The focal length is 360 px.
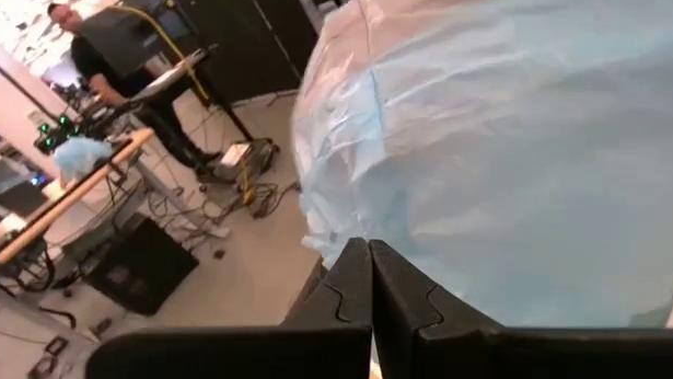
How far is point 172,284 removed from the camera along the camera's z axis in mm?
2324

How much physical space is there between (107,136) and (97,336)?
134.0cm

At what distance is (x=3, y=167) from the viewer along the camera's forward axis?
1.854 metres

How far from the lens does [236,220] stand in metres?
2.644

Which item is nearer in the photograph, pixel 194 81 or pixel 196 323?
pixel 196 323

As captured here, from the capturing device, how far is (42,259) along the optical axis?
2061mm

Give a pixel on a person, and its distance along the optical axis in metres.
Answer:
(90,62), 2.299 metres

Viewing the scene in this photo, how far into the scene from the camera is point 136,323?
2.276m

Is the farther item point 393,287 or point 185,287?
point 185,287

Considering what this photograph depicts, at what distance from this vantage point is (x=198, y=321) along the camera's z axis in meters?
2.023

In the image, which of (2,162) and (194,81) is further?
(194,81)

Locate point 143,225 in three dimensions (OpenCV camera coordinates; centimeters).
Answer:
(-117.0, 21.6, 215.8)

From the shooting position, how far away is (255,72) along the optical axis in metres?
3.759

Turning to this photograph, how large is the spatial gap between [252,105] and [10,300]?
9.946 ft

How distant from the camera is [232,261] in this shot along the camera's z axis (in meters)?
2.304

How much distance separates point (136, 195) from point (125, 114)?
56.4 centimetres

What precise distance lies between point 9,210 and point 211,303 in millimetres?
1179

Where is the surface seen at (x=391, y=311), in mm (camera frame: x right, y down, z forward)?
(12, 26, 75)
